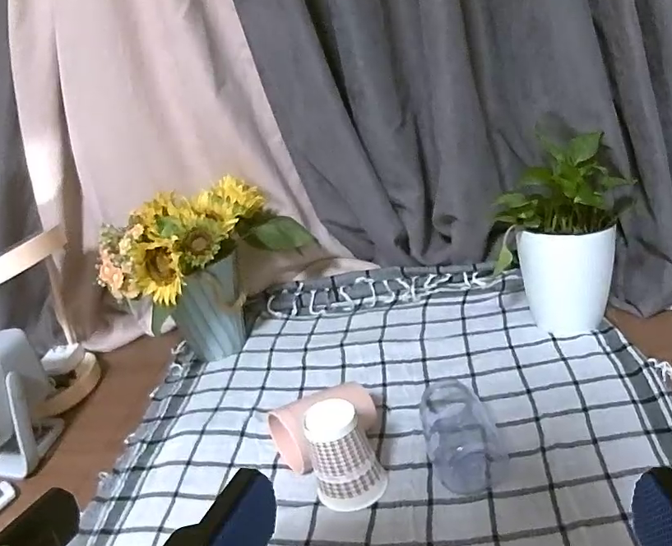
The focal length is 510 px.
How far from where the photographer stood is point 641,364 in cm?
52.4

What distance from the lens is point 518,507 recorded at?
39.8 centimetres

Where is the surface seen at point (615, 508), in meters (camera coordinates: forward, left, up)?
(0.359, -0.239, -0.206)

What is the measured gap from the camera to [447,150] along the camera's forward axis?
0.718 meters

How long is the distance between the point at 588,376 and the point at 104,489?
624 mm

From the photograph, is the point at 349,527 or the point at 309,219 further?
the point at 309,219

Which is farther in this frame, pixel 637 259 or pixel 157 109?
pixel 157 109

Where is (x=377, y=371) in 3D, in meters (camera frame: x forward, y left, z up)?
(0.673, -0.055, -0.132)

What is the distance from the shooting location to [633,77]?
1.762 feet

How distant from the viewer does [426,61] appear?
2.250 ft

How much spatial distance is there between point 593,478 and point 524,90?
0.546m

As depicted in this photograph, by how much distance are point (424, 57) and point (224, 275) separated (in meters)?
0.445

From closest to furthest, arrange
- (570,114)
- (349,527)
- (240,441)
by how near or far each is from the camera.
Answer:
(349,527) < (240,441) < (570,114)

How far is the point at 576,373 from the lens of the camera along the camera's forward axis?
1.823ft

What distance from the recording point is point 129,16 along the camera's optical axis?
739 mm

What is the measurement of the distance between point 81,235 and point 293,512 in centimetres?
76.4

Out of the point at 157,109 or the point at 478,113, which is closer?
the point at 478,113

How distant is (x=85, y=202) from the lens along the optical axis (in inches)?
36.89

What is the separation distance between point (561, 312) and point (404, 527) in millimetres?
377

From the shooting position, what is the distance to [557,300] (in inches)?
24.78

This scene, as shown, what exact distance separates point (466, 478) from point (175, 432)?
0.397 metres

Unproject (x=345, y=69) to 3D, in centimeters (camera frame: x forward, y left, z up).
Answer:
(73.2, -0.3, 31.0)

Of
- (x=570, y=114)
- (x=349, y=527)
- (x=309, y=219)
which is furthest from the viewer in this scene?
(x=309, y=219)
